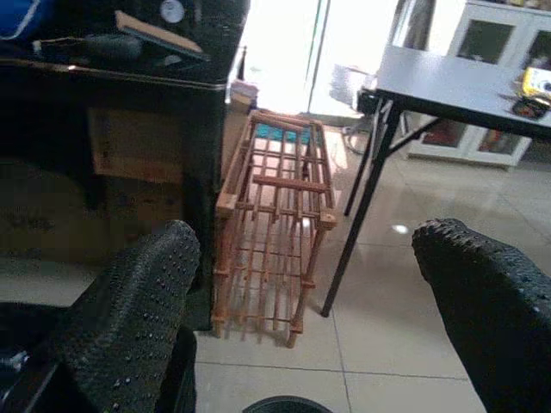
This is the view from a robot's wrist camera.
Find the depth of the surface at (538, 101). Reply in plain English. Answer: The surface at (538, 101) sits about 60.4 centimeters away.
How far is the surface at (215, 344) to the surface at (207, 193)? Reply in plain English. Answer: roughly 46.0 centimeters
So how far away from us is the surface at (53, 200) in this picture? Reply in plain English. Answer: It's 88.8 centimeters away.
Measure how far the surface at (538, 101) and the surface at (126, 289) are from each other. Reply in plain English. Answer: Around 74.9 centimeters.
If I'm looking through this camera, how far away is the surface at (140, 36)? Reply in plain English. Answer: Around 59.3 centimeters.
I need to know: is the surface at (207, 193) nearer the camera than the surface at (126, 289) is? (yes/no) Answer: no
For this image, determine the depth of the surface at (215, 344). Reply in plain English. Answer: About 93.2 centimeters from the camera.
